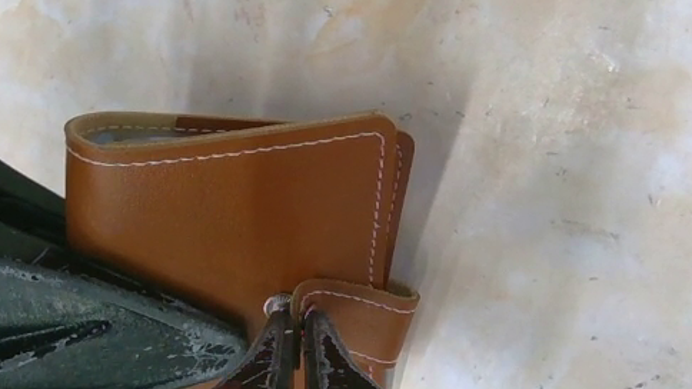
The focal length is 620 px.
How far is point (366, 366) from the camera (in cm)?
16.8
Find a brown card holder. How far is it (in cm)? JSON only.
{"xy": [240, 209], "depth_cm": 13.2}
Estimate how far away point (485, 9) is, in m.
0.145
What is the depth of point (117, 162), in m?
0.119
